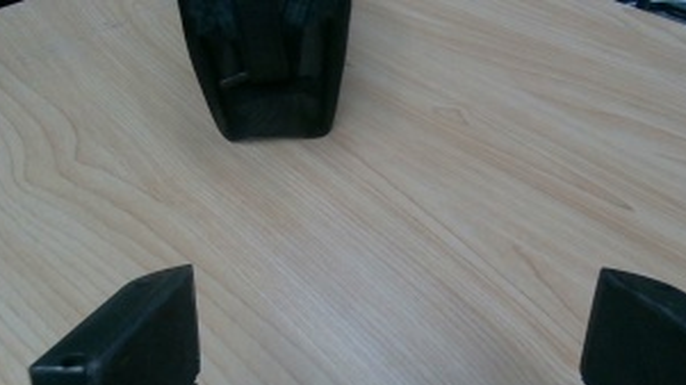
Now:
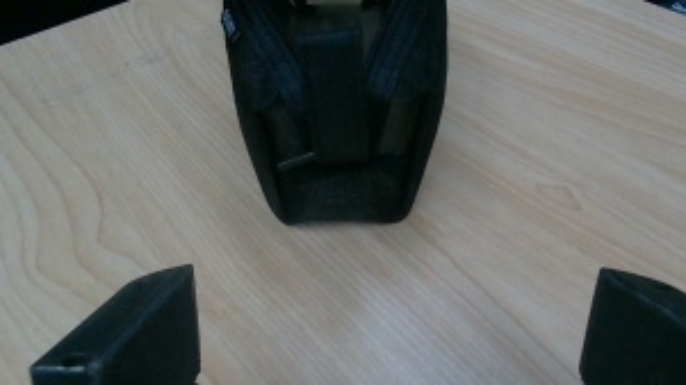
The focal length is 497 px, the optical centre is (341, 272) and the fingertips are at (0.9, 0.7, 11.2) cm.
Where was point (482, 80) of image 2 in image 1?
[393, 34]
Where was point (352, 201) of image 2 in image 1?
[283, 120]
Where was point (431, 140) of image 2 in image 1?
[341, 63]
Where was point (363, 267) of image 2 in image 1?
[294, 169]
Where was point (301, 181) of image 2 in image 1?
[241, 100]
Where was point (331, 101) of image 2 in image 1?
[255, 25]
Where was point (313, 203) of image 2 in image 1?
[252, 122]
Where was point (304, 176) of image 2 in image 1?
[242, 95]
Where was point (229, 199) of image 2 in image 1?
[184, 126]
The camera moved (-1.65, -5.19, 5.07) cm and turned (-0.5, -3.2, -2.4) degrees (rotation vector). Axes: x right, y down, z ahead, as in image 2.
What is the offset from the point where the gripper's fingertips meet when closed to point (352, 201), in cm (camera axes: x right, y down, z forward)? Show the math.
Match in image 1: (283, 120)
Lens distortion: small
Corrected for the turn = (283, 120) rotated by (0.5, 3.2, 2.4) degrees = (317, 114)
Disparity in y = 114 − 201 = -87 px
Pixels from centre = 114 − 272 = -158 px
Depth = (focal length × move down − pixels from centre × move ahead) / disparity = (497 × (-5.19) − (-158) × 5.07) / (-87) = (-2579.43 − (-801.06)) / (-87) = -1778.37 / (-87) = 20.4 cm
Right of the camera = (x − centre x) × depth / focal length = (352 − 341) × 20.4 / 497 = 0.5 cm
Down from the camera = (y − centre y) × depth / focal length = (201 − 272) × 20.4 / 497 = -2.9 cm
From the fingertips = (right, down, depth) − fingertips = (0.5, -2.9, 20.4) − (0.9, 0.7, 11.2) = (-0.4, -3.6, 9.2) cm
Between the fingers? no
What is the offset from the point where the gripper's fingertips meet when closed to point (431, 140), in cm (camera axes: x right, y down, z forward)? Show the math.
Match in image 1: (341, 63)
Lens distortion: small
Corrected for the turn = (341, 63) rotated by (0.5, 3.2, 2.4) degrees = (378, 58)
Disparity in y = 58 − 140 = -82 px
Pixels from centre = 58 − 272 = -214 px
Depth = (focal length × move down − pixels from centre × move ahead) / disparity = (497 × (-5.19) − (-214) × 5.07) / (-82) = (-2579.43 − (-1084.98)) / (-82) = -1494.45 / (-82) = 18.2 cm
Right of the camera = (x − centre x) × depth / focal length = (431 − 341) × 18.2 / 497 = 3.3 cm
Down from the camera = (y − centre y) × depth / focal length = (140 − 272) × 18.2 / 497 = -4.8 cm
From the fingertips = (right, down, depth) − fingertips = (3.3, -4.8, 18.2) − (0.9, 0.7, 11.2) = (2.4, -5.5, 7.0) cm
Between the fingers? no
